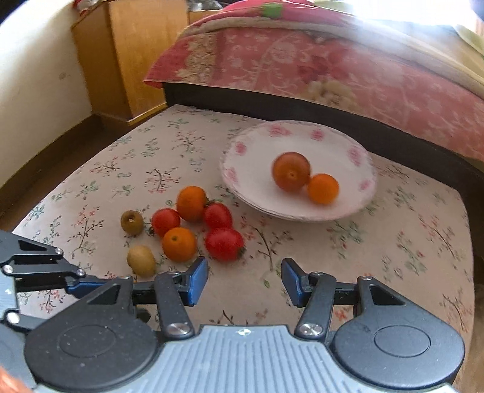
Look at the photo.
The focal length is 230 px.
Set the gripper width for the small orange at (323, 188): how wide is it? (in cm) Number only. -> 3.4
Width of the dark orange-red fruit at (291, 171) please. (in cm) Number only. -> 4.2
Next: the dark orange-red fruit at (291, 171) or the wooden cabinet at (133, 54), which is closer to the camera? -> dark orange-red fruit
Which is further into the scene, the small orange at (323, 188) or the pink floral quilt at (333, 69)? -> pink floral quilt
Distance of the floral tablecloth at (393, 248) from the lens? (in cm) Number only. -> 19.6
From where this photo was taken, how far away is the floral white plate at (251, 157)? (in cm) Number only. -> 28.7
